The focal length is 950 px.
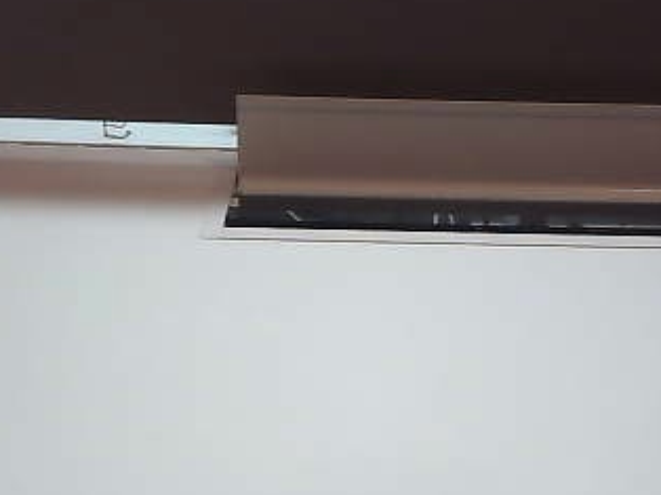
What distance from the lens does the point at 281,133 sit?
648 mm

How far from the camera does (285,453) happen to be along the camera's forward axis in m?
0.377

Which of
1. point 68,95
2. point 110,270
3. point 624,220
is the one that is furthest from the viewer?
point 68,95

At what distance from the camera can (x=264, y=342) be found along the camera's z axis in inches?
18.06

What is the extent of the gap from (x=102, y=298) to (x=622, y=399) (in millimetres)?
264

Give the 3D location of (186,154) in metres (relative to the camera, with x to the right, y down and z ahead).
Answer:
(-0.104, -0.066, 0.707)

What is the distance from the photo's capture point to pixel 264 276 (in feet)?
1.720

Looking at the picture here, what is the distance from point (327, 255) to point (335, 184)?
0.373 feet

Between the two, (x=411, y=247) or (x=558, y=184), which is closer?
(x=411, y=247)

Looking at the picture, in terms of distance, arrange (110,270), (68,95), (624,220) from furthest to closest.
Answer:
(68,95) > (624,220) > (110,270)

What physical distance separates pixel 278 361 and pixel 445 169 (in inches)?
10.07

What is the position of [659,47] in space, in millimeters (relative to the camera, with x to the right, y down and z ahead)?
(221, -133, 653)

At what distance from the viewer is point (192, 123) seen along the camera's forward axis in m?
0.697

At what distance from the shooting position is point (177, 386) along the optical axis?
423 mm

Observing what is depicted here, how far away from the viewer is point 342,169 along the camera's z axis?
651mm

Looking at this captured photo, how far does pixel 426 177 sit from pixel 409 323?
197 millimetres

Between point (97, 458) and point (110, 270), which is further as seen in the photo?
point (110, 270)

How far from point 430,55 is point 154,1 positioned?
0.608 feet

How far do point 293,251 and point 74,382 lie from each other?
0.168 meters

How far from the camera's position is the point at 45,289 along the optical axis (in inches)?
20.02

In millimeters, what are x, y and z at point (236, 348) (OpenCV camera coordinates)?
(-44, 48, 452)

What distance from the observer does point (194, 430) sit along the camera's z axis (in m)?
0.392

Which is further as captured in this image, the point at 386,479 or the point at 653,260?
the point at 653,260
